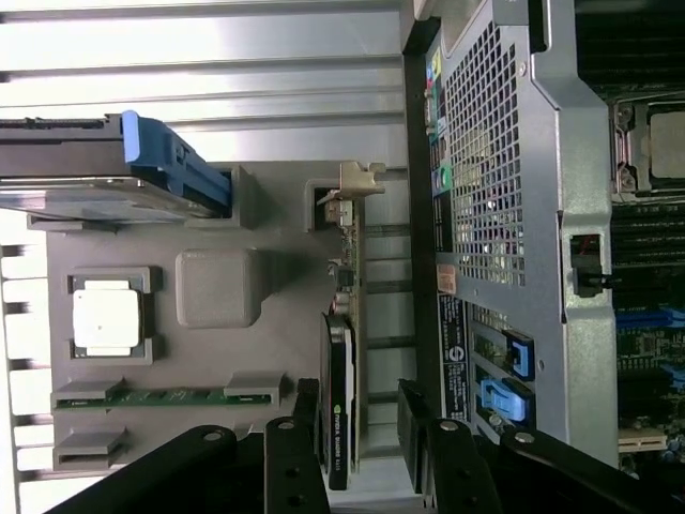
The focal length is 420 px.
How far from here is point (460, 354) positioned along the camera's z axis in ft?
0.93

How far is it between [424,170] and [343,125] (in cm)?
6.6

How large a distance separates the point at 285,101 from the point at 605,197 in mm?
224

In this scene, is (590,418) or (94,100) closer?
(590,418)

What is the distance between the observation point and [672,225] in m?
0.28

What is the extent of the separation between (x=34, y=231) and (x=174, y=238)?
0.332 feet

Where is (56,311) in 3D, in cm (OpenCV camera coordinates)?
(-19.5, 3.4, 28.6)

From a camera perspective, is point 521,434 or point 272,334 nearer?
point 521,434

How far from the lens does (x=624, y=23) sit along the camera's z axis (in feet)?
0.91

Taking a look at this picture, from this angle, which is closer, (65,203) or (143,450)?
(65,203)

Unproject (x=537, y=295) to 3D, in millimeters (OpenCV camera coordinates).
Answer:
(69, 12, 148)

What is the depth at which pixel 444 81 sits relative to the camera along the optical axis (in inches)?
9.51

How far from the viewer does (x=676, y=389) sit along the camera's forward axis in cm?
28.8

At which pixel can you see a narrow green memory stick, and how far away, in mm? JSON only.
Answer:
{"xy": [162, 396], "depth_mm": 277}

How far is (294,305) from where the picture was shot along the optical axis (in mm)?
295

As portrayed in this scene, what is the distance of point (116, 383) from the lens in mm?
282

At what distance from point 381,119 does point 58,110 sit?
0.742 feet

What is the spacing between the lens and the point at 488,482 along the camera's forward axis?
3.16 inches
